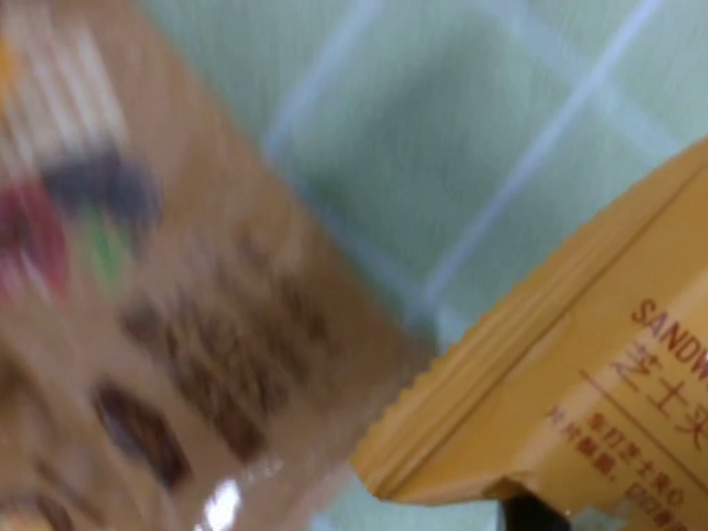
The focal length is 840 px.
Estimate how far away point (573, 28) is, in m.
0.161
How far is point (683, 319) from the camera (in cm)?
10.4
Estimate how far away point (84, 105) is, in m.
0.143
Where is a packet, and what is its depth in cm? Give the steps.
Position in the image: (191, 331)
Endpoints: (1, 127), (317, 508)
Size in pixels = √((317 − 1)² + (508 − 127)²) = 495 px
Actual size ≈ 8.6 cm
Depth = focal length × actual size ÷ size in pixels = 840 × 8.6 ÷ 495 = 14.6 cm
